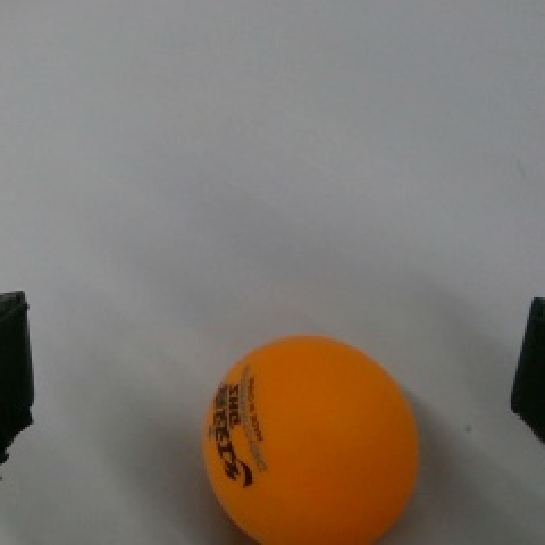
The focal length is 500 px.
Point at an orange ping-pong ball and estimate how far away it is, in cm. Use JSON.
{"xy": [312, 437], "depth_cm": 8.0}
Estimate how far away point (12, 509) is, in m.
0.108
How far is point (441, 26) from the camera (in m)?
0.186
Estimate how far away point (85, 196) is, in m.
0.152
